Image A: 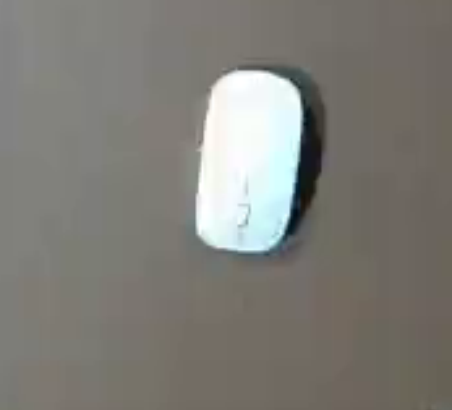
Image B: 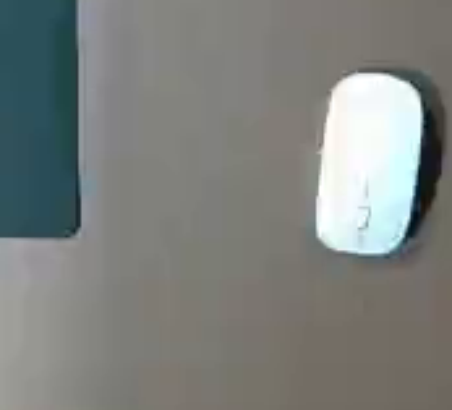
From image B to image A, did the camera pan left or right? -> Right.
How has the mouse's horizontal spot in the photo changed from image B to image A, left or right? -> Left.
